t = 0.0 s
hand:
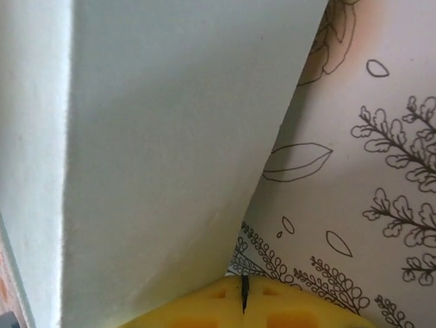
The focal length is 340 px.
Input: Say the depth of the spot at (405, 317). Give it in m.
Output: 0.062
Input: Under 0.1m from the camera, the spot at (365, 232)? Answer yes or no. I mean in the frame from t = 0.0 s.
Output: yes
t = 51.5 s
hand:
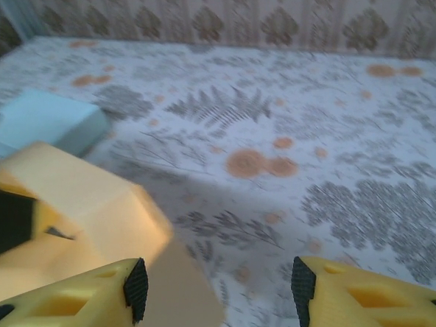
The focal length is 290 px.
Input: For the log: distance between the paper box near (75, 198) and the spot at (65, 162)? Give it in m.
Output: 0.052
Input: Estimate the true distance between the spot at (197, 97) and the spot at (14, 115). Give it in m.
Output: 0.257
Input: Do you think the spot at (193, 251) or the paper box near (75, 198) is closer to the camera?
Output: paper box near (75, 198)
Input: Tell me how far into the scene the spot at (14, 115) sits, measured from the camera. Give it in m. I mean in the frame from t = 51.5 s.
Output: 0.392
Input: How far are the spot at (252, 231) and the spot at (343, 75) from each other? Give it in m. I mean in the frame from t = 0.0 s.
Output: 0.044
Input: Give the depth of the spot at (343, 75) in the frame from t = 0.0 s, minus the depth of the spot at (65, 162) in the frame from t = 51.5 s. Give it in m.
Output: -0.136
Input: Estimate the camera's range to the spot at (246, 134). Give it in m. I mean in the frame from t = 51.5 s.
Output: 0.370
